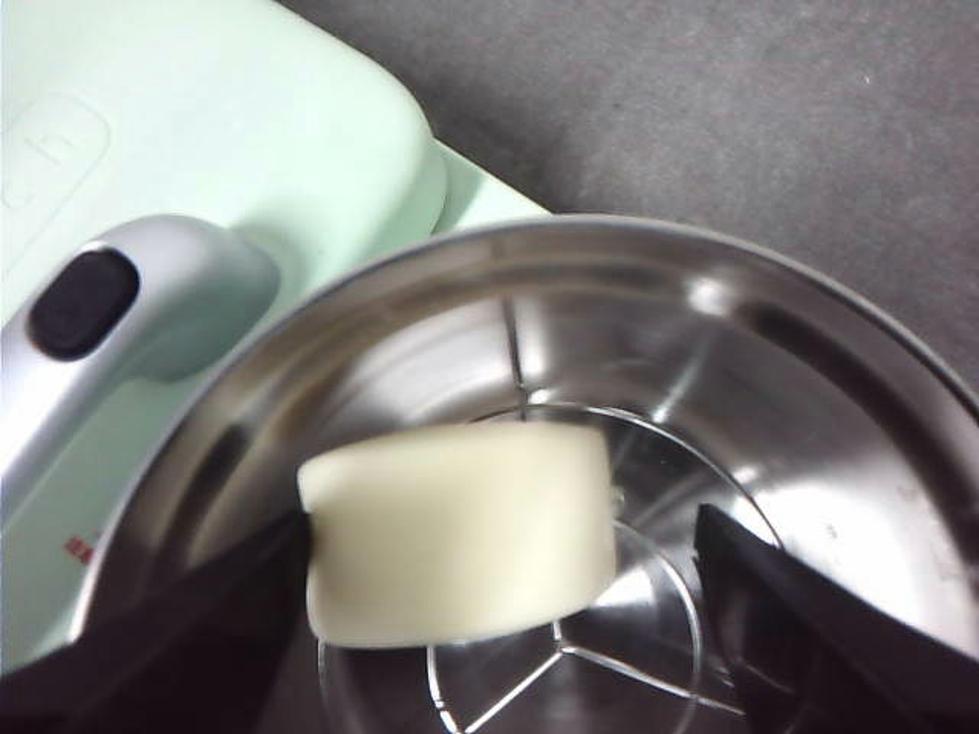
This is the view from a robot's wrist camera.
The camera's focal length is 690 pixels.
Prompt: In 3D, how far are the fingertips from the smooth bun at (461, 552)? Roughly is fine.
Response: It's 0.01 m.

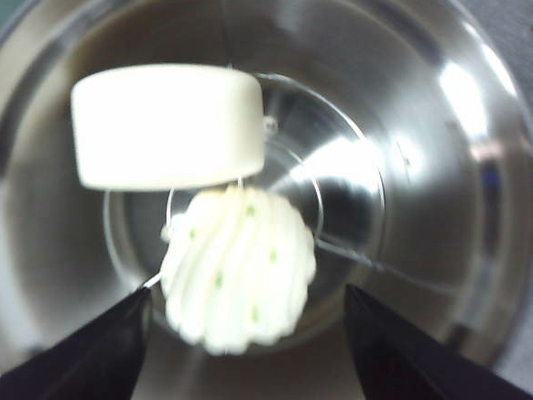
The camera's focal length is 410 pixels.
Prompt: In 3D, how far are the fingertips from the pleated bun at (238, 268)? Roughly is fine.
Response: It's 0.01 m.

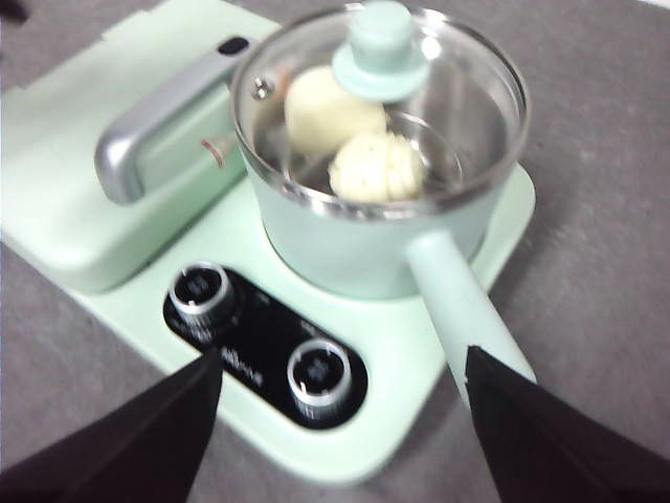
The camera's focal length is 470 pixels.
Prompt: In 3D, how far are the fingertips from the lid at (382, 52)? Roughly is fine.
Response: It's 0.16 m.

